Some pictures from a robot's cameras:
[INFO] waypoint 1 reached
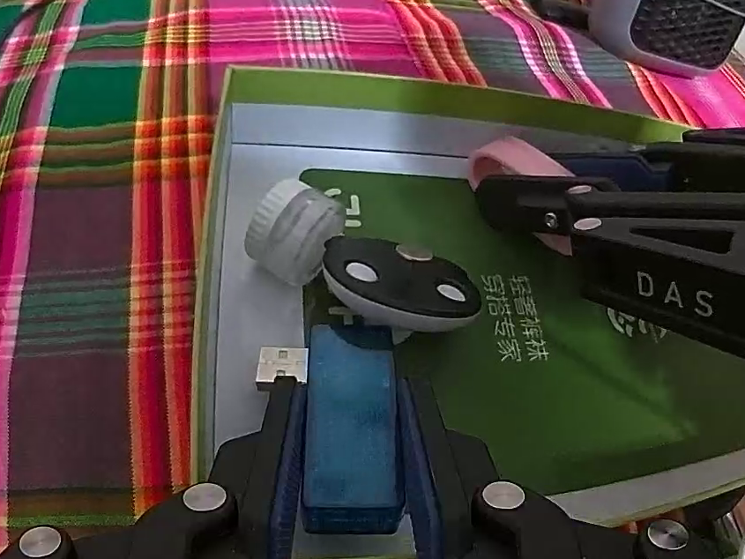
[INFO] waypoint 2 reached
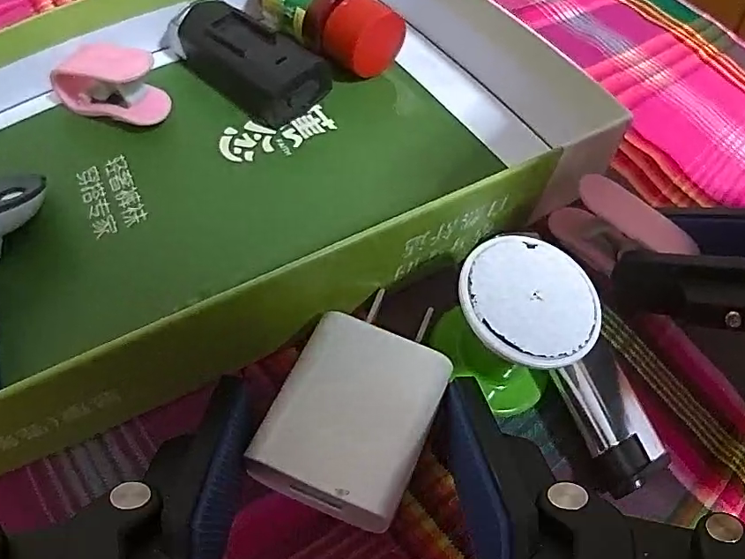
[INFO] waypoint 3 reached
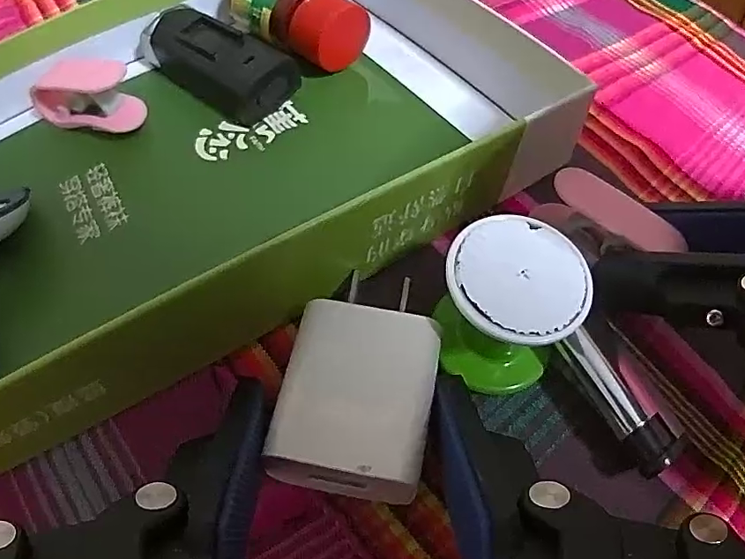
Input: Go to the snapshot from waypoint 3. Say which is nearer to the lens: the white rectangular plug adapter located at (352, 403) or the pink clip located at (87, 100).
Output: The white rectangular plug adapter.
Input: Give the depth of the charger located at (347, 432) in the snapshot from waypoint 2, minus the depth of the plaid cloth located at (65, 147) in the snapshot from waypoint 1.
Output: -8 centimeters.
